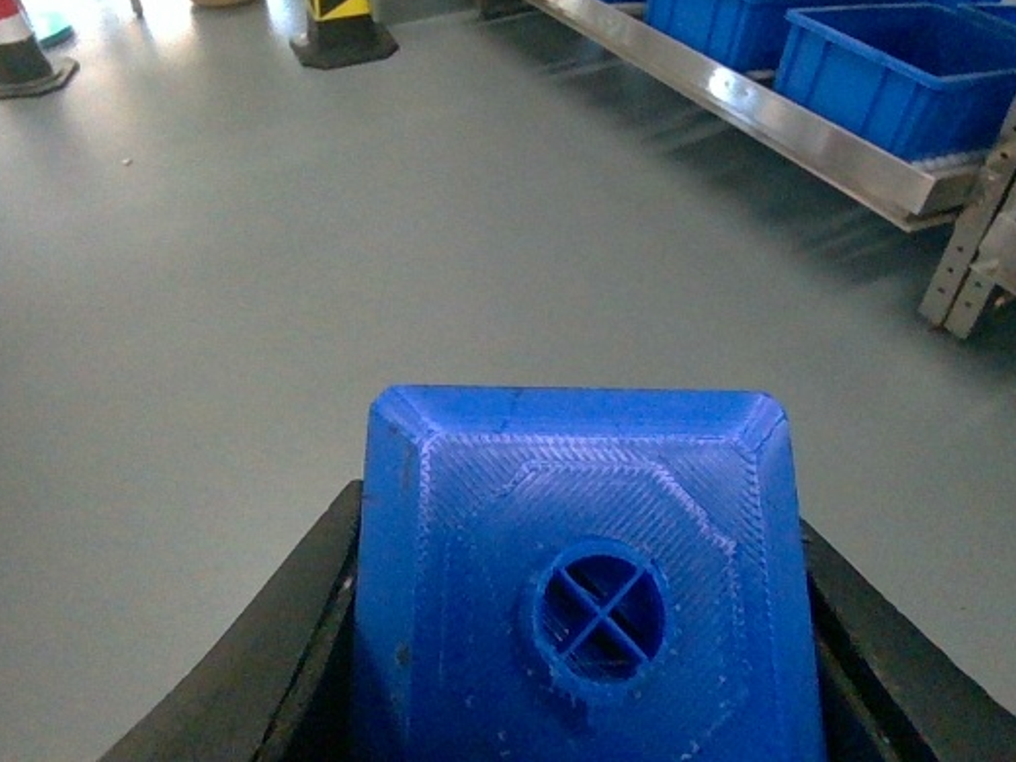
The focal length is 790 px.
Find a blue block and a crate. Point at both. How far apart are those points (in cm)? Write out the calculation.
Blue block: pixel (585, 591), depth: about 6.9 cm
Crate: pixel (919, 77), depth: about 134.5 cm
Gap in the image plane: about 83.5 cm
Depth gap = 134.5 - 6.9 = 127.6 cm
Distance = sqrt(gap in the image plane^2 + depth gap^2) = sqrt(83.5^2 + 127.6^2) = 152.5 cm
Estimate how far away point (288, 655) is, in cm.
6.2
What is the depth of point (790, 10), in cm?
154.9
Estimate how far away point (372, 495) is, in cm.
7.6
